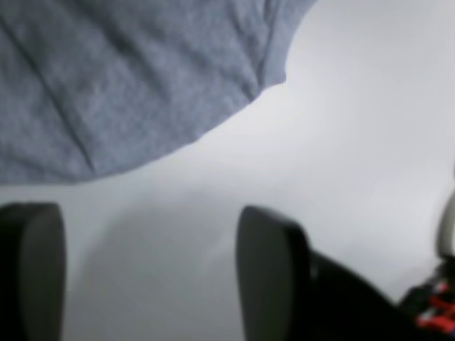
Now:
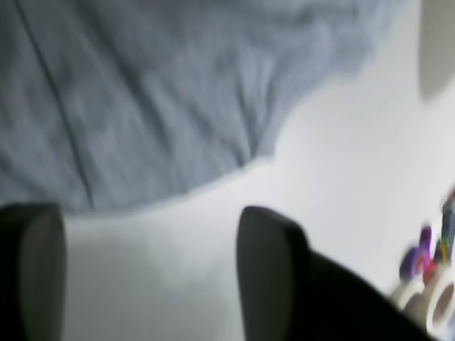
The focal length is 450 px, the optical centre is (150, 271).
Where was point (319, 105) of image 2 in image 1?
[329, 8]
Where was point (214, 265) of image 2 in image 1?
[238, 207]
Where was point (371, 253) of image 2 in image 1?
[419, 163]
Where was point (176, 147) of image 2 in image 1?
[171, 89]
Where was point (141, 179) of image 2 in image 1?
[140, 132]
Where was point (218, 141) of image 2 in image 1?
[218, 74]
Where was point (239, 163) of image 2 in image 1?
[247, 94]
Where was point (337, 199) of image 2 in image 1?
[368, 110]
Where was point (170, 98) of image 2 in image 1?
[155, 38]
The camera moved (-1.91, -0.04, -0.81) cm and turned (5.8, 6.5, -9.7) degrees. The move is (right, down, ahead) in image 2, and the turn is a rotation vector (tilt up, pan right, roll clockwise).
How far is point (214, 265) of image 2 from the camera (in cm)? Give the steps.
In image 1: (238, 207)
Lens distortion: small
Corrected for the turn = (238, 207) rotated by (-5.8, -6.5, 9.7) degrees = (191, 265)
Parallax in x = 191 - 214 = -23 px
Pixels from centre = 191 - 150 = 41 px
Depth = (focal length * move right - pixels from centre * move ahead) / parallax = (450 * (-1.91) - 41 * (-0.81)) / (-23) = (-859.5 - (-33.21)) / (-23) = -826.29 / (-23) = 35.9 cm
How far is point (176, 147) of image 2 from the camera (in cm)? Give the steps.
In image 1: (171, 89)
Lens distortion: small
Corrected for the turn = (171, 89) rotated by (-5.8, -6.5, 9.7) degrees = (146, 142)
Parallax in x = 146 - 176 = -30 px
Pixels from centre = 146 - 150 = -4 px
Depth = (focal length * move right - pixels from centre * move ahead) / parallax = (450 * (-1.91) - (-4) * (-0.81)) / (-30) = (-859.5 - 3.24) / (-30) = -862.74 / (-30) = 28.8 cm
